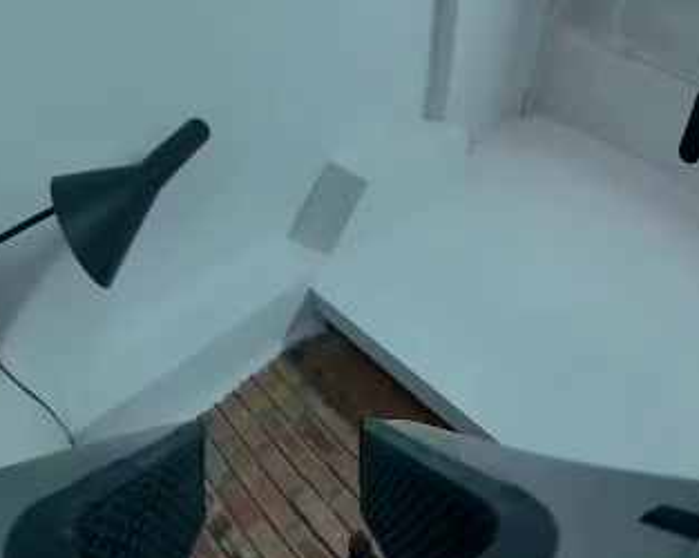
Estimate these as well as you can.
> Can you tell how far the surface at (512, 193) is from the camera in centimeters?
Close to 108 cm.
> Determine whether the surface at (48, 391) or the surface at (320, 103) is closer to the camera.
The surface at (48, 391) is closer to the camera.
> camera to the surface at (157, 170) distance pls
Answer in centimeters.
It's 34 cm away.
> For the log: distance between the surface at (121, 150) and the surface at (512, 193) in centimeters?
Around 111 cm.
